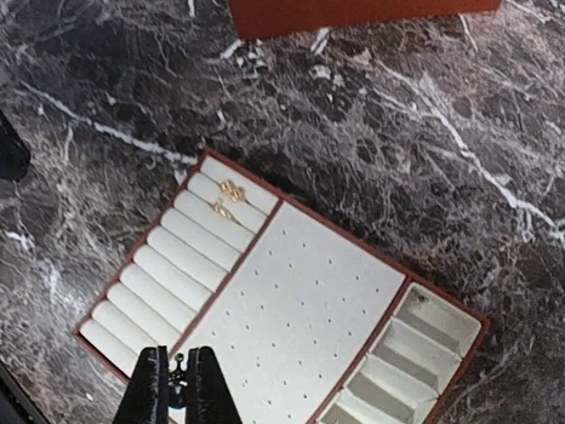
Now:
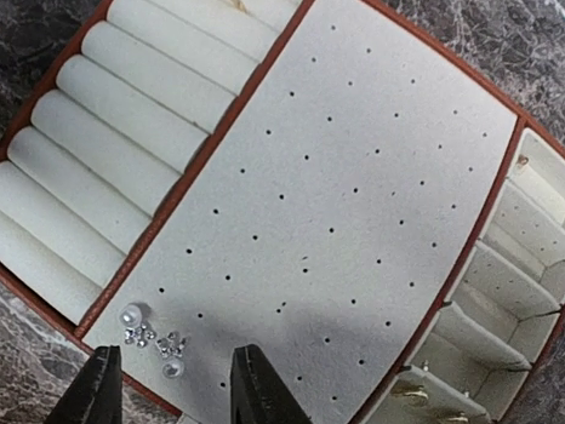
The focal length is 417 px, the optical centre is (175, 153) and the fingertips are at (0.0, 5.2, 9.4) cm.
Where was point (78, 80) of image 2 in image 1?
[145, 259]
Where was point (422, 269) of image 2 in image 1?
[327, 368]
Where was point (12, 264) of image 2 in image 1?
[108, 354]
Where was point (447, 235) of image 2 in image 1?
[344, 350]
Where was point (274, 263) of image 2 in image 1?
[242, 360]
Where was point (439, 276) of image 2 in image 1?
[337, 373]
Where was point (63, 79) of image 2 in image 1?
[137, 257]
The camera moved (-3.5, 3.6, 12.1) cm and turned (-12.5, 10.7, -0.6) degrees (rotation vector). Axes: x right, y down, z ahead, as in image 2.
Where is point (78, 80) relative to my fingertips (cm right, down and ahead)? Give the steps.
Same point in image 1: (145, 259)
Lens distortion: too large to triangulate
Depth ≈ 13.7 cm
Right of the camera ≈ -3.3 cm
Down from the camera ≈ -2.5 cm
Offset = (right, down, depth) − fingertips = (-3.3, -2.5, 13.7) − (0.0, 5.2, 9.4) = (-3.3, -7.7, 4.3) cm
Would closing now pinch that exact spot? no
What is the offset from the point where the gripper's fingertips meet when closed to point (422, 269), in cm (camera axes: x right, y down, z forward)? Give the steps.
Same point in image 1: (327, 368)
Lens distortion: large, but it mostly cancels out here
With the camera's turn undone = (327, 368) rotated by (12.5, -10.7, 0.6) degrees = (233, 257)
Shift in x = 233 − 422 = -189 px
Pixels from centre = 233 − 175 = 58 px
Depth = (focal length × move right − pixels from centre × move ahead) / shift = (417 × (-3.5) − 58 × 12.1) / (-189) = (-1459.5 − 701.8) / (-189) = -2161.3 / (-189) = 11.4 cm
Right of the camera ≈ 7.9 cm
Down from the camera ≈ 3.7 cm
Offset = (right, down, depth) − fingertips = (7.9, 3.7, 11.4) − (0.0, 5.2, 9.4) = (7.9, -1.5, 2.0) cm
Would closing now pinch that exact spot? no
